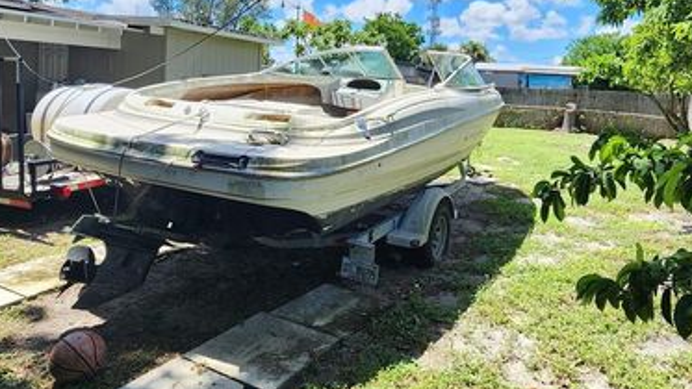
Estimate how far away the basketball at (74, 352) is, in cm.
292.4
